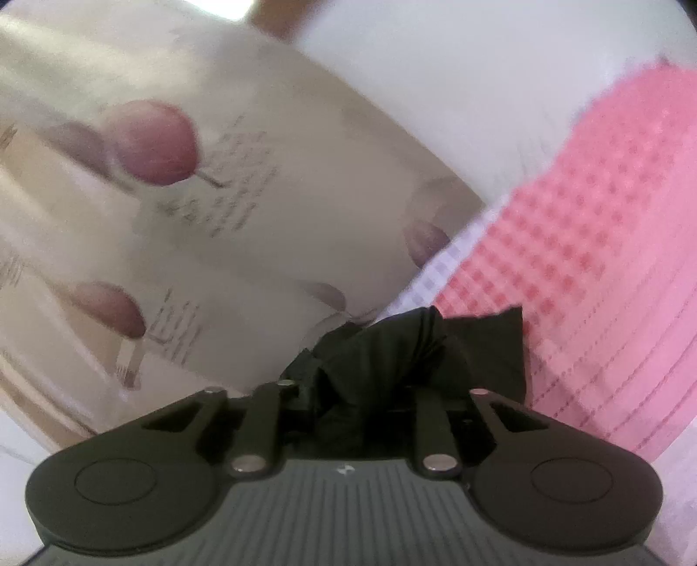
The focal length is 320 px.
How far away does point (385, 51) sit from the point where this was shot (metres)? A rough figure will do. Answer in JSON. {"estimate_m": 0.27}
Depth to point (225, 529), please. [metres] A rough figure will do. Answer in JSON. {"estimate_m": 0.04}
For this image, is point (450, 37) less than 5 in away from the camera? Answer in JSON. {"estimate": false}
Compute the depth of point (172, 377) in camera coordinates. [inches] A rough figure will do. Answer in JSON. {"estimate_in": 22}
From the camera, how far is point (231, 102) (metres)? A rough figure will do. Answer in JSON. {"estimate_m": 0.27}
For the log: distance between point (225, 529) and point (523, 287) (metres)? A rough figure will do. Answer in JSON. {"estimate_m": 0.28}
